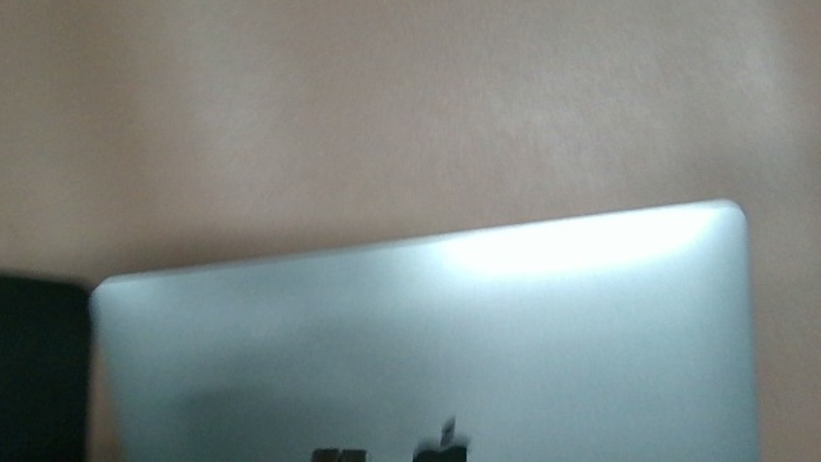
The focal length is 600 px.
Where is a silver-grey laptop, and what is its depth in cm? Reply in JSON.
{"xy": [574, 353], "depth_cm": 28.1}
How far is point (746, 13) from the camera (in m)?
0.266
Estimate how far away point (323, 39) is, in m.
0.270
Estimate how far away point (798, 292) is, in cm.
28.1
